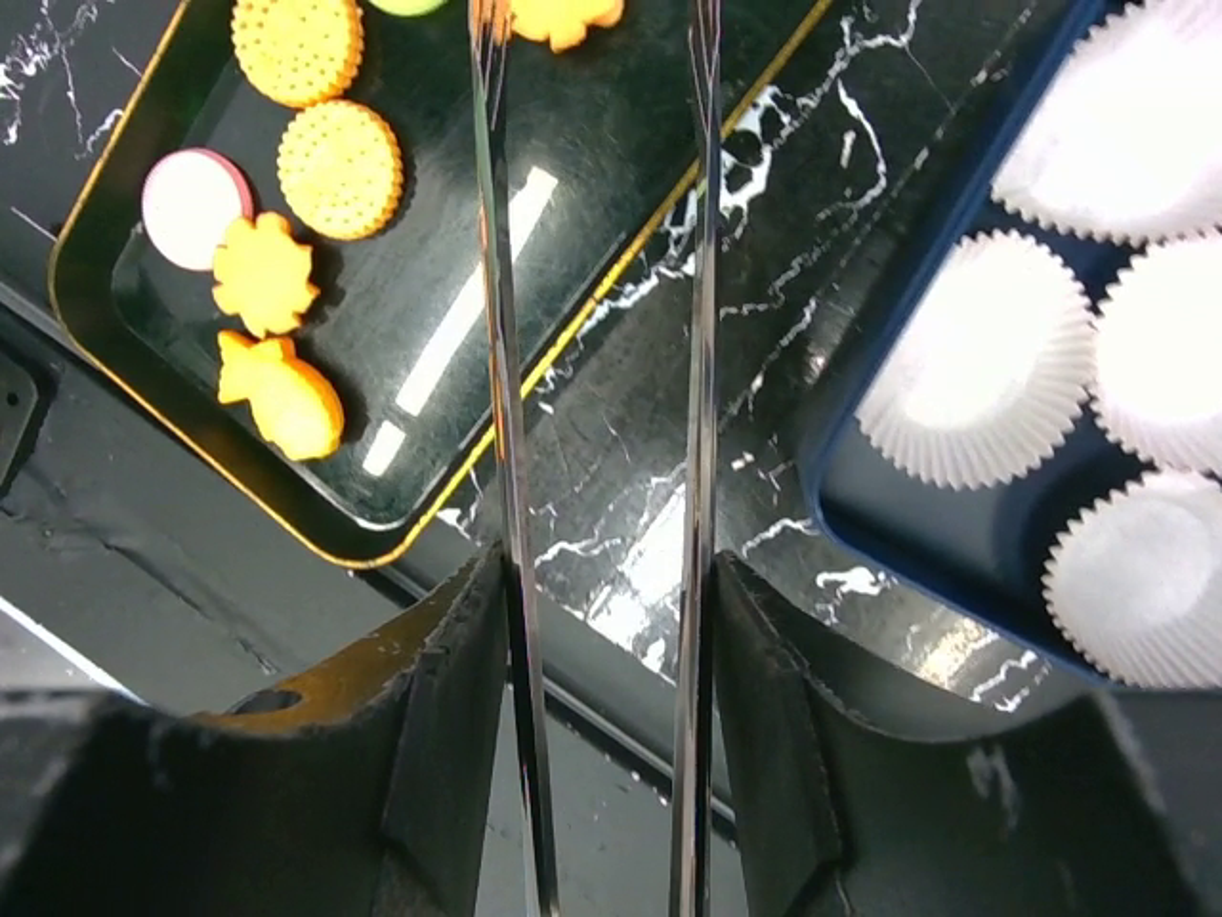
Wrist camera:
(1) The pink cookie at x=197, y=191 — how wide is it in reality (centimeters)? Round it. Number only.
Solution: 4
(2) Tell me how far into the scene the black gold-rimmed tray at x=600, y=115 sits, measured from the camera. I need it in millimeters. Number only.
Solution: 263
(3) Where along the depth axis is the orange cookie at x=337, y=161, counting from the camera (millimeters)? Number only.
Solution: 271
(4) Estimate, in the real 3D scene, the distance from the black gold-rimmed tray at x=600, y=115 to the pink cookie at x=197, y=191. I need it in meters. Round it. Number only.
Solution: 0.16
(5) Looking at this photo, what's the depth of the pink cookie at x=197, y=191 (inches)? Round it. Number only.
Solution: 11
